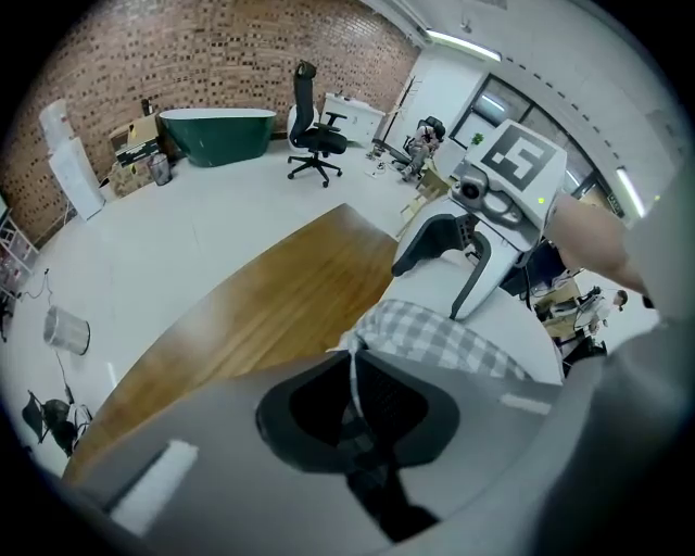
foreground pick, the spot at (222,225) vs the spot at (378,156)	the spot at (222,225)
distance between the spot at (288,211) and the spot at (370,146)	299 cm
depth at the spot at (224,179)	128 cm
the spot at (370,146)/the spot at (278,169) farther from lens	the spot at (370,146)
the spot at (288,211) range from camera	133 cm
